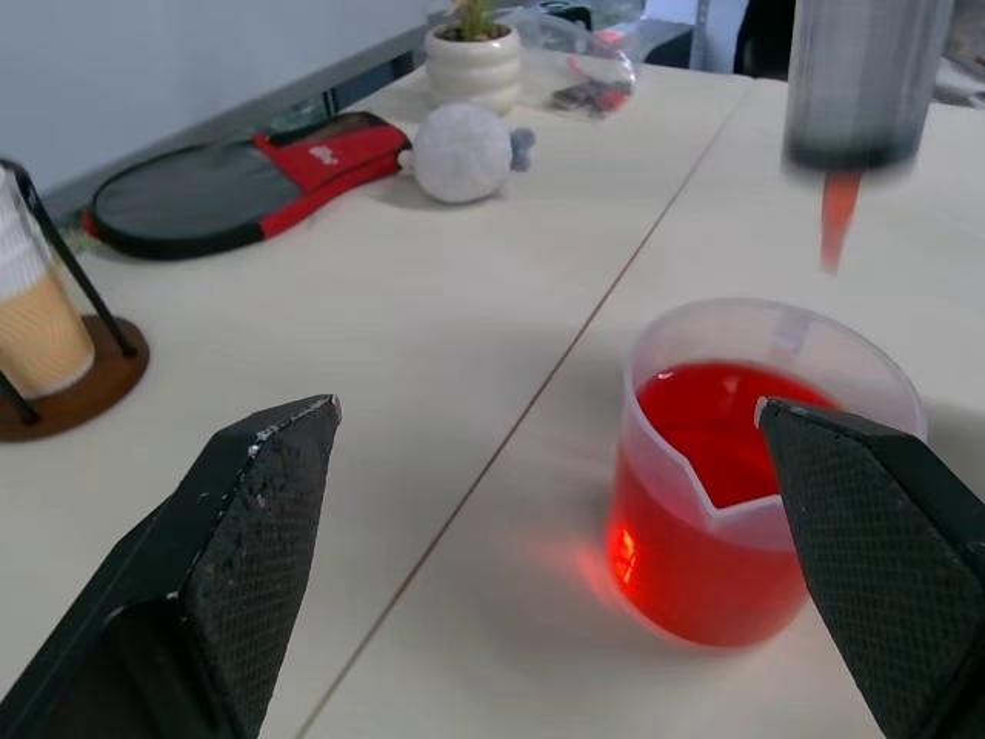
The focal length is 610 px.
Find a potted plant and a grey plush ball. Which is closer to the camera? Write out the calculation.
Potted plant: pixel (473, 60), depth ≈ 56.1 cm
Grey plush ball: pixel (460, 153), depth ≈ 45.2 cm
Compare the depths: 45.2 < 56.1
Closer to the camera: grey plush ball
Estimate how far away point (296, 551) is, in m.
0.081
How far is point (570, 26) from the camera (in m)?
0.670
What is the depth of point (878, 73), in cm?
16.6
